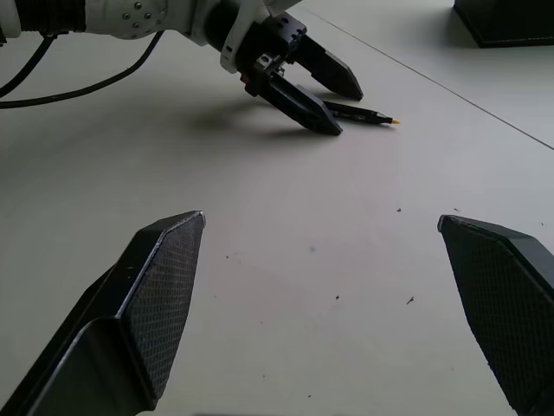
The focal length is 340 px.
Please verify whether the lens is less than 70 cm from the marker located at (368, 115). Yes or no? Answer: Yes
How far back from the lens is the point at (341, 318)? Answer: 18.3 cm
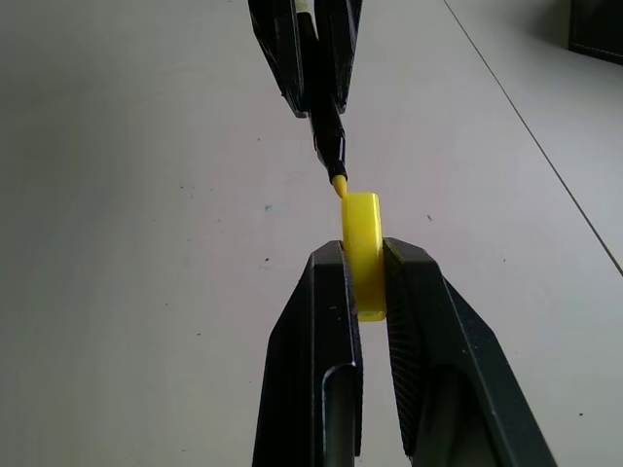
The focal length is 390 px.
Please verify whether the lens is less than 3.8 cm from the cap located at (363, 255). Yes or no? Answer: No
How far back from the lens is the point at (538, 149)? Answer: 28.2 cm
